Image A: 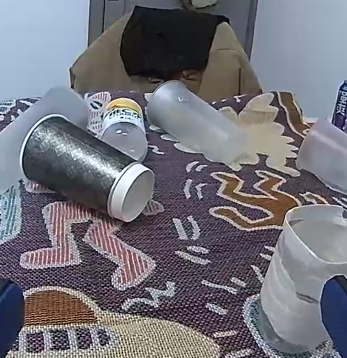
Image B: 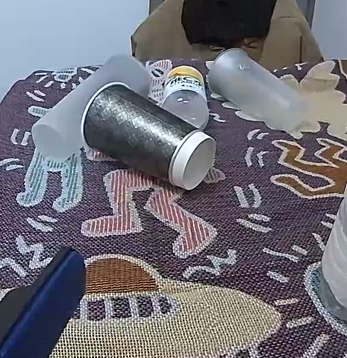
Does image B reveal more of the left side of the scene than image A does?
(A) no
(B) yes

B

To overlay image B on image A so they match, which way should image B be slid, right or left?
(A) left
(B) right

A

